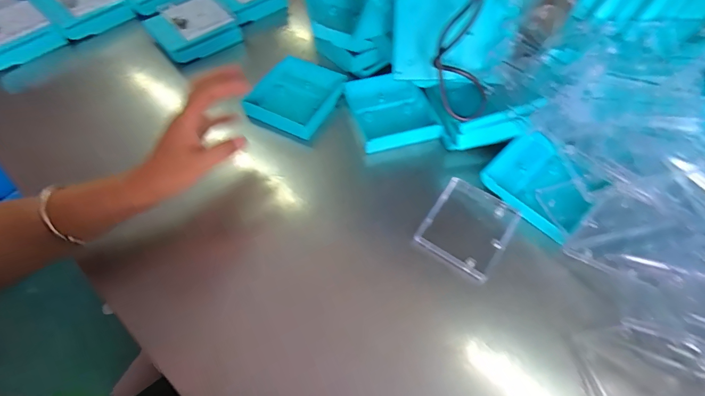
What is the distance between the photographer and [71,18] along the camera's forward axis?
573 mm

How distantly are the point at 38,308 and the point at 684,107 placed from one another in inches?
26.59

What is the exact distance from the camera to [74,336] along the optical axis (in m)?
0.39

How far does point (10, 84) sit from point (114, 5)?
204mm

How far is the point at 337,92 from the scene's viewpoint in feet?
1.70

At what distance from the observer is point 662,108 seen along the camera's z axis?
36.3cm

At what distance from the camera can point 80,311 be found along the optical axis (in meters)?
0.39

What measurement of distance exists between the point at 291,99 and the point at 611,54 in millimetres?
384

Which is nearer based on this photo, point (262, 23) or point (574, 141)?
point (574, 141)

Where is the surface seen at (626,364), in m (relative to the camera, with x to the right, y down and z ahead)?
(0.258, 0.157, 0.346)

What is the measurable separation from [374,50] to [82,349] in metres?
0.51

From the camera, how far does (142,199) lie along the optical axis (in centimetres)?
35.8

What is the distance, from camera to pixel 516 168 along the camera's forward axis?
44.5 centimetres

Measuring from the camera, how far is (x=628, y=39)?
411 mm

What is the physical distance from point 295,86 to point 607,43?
0.39m

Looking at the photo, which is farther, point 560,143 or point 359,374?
point 359,374

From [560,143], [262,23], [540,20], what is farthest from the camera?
[262,23]

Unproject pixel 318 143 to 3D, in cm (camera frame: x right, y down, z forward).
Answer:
(-4.5, -7.2, 49.0)

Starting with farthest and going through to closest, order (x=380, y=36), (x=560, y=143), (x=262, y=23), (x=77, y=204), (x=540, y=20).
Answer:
(x=262, y=23) → (x=380, y=36) → (x=540, y=20) → (x=560, y=143) → (x=77, y=204)

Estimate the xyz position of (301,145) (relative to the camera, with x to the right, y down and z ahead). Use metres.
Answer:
(-0.067, -0.069, 0.479)

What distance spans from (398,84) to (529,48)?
6.73 inches

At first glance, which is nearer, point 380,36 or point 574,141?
point 574,141

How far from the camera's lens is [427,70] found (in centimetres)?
42.9
